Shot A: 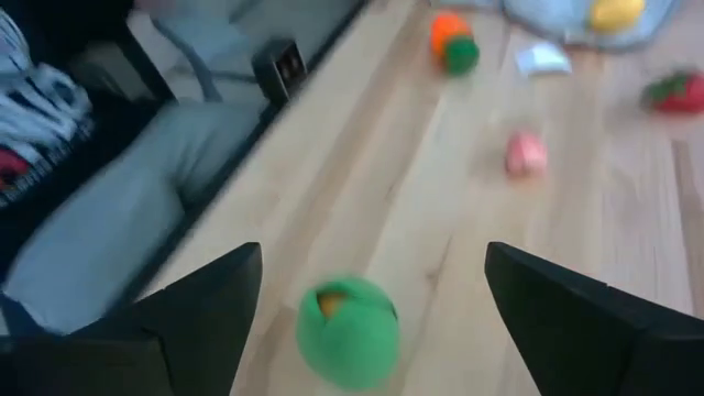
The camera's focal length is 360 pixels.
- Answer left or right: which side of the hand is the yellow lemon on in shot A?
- right
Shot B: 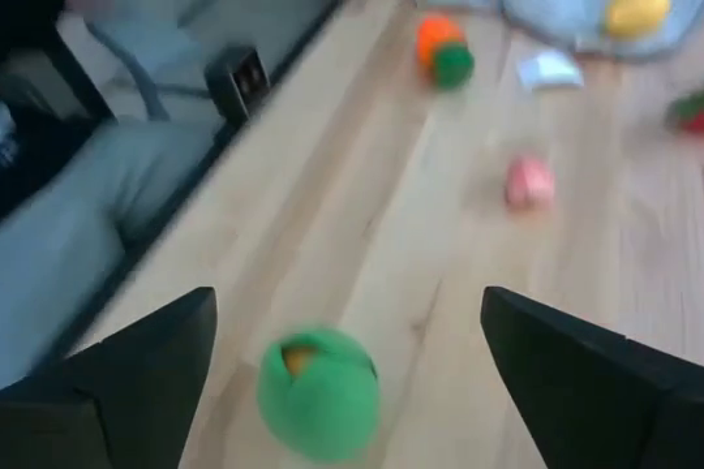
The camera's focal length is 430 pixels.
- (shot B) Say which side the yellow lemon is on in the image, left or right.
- right
